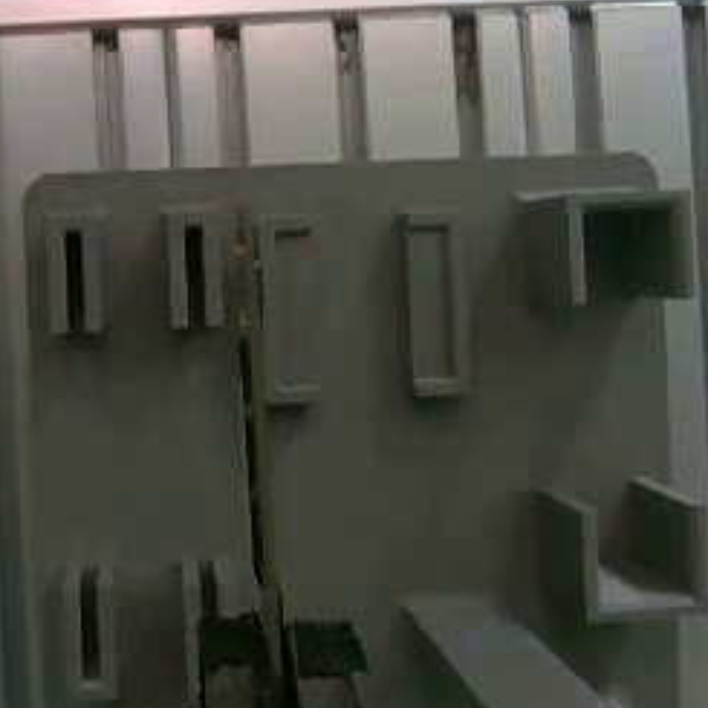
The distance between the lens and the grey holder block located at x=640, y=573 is 35.1 cm.
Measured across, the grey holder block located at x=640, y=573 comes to 5.0 cm.
